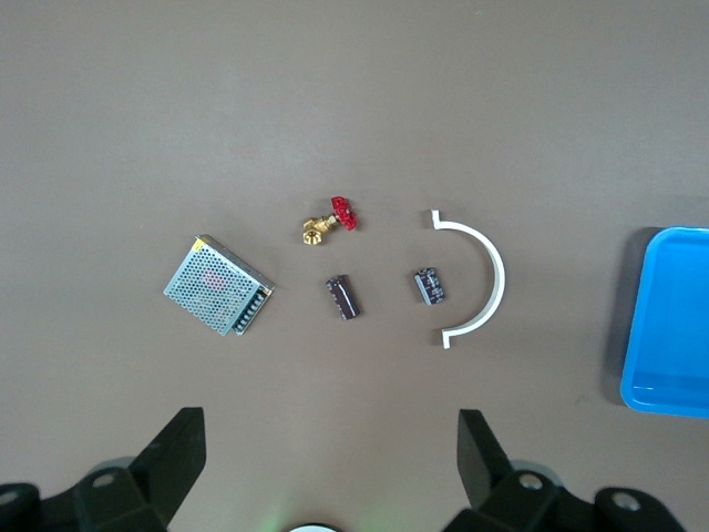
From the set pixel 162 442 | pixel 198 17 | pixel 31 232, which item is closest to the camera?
pixel 162 442

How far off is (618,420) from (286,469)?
1.710 feet

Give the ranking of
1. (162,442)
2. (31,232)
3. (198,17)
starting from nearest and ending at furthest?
(162,442) < (198,17) < (31,232)

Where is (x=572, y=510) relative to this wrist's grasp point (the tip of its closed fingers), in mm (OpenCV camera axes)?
(61, -5, -63)

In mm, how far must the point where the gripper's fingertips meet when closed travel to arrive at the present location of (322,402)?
527

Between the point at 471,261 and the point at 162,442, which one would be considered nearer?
the point at 162,442

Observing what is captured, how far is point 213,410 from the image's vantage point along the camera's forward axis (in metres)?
0.684

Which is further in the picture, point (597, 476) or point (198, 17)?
point (597, 476)

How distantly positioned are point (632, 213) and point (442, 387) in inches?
14.37

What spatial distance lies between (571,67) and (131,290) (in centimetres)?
70.8

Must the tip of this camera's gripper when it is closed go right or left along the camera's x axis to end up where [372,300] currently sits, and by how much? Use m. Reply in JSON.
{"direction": "right", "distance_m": 0.032}

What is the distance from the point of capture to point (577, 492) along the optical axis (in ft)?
2.185

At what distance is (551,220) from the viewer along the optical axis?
23.65 inches

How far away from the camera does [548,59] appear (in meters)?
0.566

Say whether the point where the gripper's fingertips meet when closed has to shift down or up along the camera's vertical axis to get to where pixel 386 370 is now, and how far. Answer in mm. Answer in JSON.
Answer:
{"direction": "down", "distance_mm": 90}

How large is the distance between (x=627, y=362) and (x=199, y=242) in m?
0.620

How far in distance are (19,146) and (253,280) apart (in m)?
0.408

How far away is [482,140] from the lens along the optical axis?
1.934 ft

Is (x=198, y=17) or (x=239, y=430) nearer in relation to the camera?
(x=198, y=17)

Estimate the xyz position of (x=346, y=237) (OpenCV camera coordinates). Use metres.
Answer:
(-0.017, -0.048, 0.624)

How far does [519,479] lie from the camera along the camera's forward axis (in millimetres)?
106

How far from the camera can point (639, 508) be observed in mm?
92

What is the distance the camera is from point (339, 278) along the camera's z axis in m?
0.614

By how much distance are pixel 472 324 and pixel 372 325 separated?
5.70 inches

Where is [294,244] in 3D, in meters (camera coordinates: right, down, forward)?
(-0.094, -0.039, 0.631)

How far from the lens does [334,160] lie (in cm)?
60.7

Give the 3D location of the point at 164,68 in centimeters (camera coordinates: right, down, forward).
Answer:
(-27.3, -28.6, 60.1)
